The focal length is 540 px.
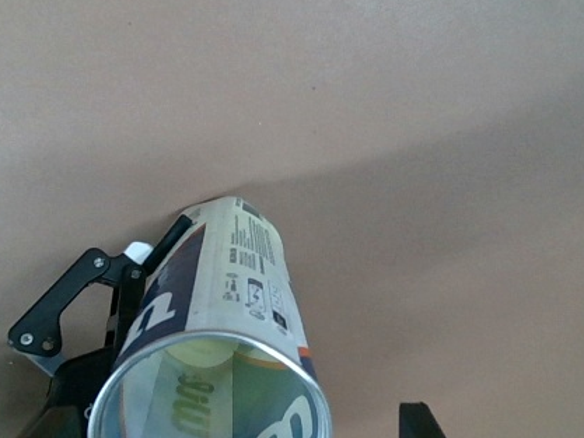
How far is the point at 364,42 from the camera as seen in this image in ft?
1.113

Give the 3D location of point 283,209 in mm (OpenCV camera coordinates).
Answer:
(-6, -7, 364)

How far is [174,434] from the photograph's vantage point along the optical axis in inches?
8.38

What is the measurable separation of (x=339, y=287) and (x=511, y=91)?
0.173 m

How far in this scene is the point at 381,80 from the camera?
347 mm

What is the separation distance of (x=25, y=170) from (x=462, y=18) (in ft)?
0.962

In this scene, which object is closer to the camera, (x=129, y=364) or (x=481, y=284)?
(x=129, y=364)

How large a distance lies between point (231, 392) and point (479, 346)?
0.230 meters

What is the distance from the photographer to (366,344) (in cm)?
39.6

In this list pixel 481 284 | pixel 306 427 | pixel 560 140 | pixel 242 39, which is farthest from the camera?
pixel 481 284

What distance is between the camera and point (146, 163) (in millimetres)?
348

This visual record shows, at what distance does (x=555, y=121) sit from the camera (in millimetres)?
363

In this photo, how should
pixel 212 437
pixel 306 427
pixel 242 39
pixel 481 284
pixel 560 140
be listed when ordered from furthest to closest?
1. pixel 481 284
2. pixel 560 140
3. pixel 242 39
4. pixel 212 437
5. pixel 306 427

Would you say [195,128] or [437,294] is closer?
[195,128]

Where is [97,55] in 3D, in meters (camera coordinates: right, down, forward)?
(-0.119, -0.101, 0.328)

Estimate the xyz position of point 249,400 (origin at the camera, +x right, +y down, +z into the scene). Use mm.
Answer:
(-18, 78, 232)

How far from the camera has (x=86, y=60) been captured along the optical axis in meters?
0.328

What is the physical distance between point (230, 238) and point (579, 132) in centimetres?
25.9

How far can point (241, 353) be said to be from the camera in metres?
0.272

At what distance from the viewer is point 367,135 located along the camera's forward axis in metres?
0.355

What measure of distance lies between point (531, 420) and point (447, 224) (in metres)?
0.180

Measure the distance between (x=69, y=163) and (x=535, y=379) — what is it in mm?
372
